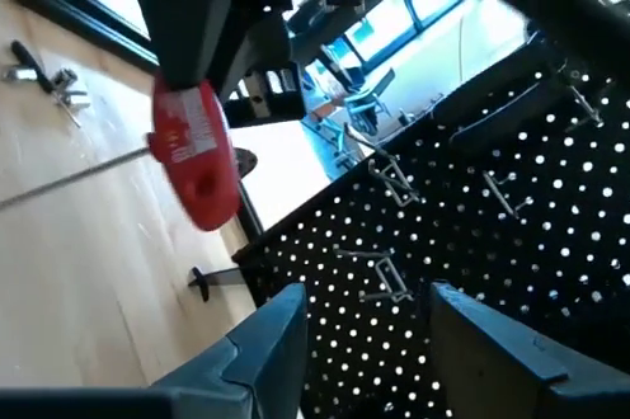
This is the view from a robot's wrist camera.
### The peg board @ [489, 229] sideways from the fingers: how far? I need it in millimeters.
Seen from the wrist camera, the peg board @ [489, 229] is offset from the fingertips by 125 mm to the right.

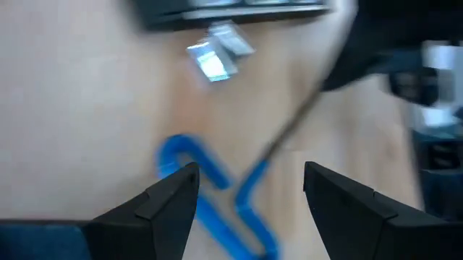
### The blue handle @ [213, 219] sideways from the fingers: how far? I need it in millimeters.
Seen from the wrist camera, the blue handle @ [213, 219] is offset from the fingertips by 22 mm to the left.

